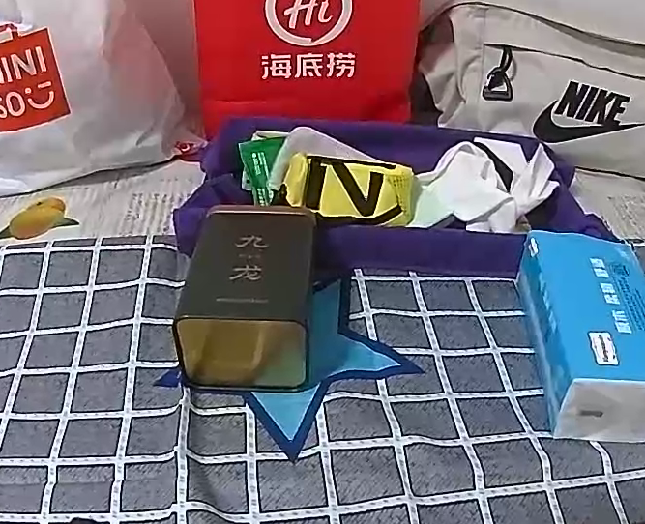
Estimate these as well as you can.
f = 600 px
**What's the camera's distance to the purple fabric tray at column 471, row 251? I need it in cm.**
I'd estimate 45 cm.

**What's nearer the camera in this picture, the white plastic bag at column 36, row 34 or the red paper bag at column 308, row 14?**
The white plastic bag is the nearer one.

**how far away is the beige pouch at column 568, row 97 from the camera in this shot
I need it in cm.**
It's about 60 cm away.

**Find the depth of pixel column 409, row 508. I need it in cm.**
Depth: 29 cm.

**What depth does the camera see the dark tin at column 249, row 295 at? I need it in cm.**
About 35 cm from the camera.

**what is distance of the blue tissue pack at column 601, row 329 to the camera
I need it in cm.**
Approximately 33 cm.

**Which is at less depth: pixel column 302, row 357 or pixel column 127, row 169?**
Pixel column 302, row 357 is closest.

